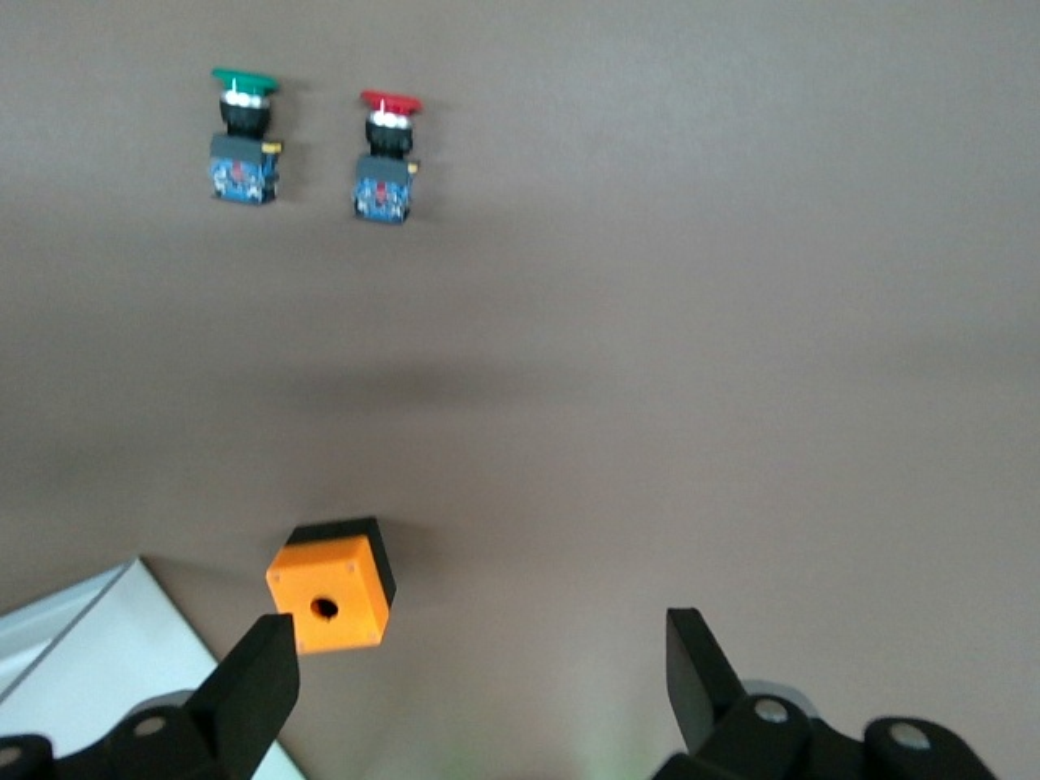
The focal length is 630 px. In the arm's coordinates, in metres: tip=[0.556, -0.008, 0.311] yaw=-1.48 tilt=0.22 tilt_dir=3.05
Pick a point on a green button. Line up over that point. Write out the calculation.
Green button: at (244, 140)
Spot straight below the gripper: (522, 331)
Offset right in the picture: about -0.176 m
Offset up in the picture: about 0.132 m
Picture right, in the arm's axes = (cos(yaw), sin(yaw)) = (cos(-1.48), sin(-1.48)) = (0.091, -0.996)
Picture up, in the arm's axes = (-sin(yaw), cos(yaw)) = (0.996, 0.091)
Move = offset right * picture right + offset up * picture up = -0.176 * (0.091, -0.996) + 0.132 * (0.996, 0.091) = (0.115, 0.187) m
Target = tip + move = (0.556, -0.008) + (0.115, 0.187) = (0.671, 0.179) m
Distance to move = sqrt(0.115^2 + 0.187^2) = 0.220 m
Lined up before moving (within 0.02 m)? 0.220 >= 0.02, so no
